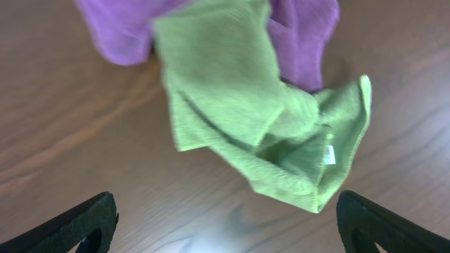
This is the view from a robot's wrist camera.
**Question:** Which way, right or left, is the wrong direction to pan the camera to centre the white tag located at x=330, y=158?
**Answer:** left

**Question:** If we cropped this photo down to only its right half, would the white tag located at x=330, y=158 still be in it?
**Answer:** yes

